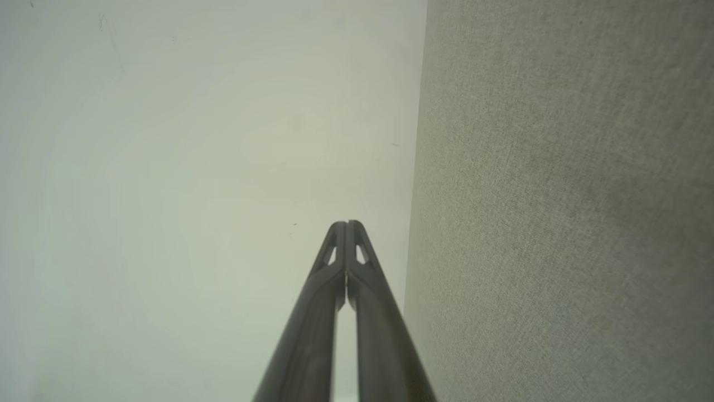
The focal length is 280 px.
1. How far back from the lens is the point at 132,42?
31.4 cm
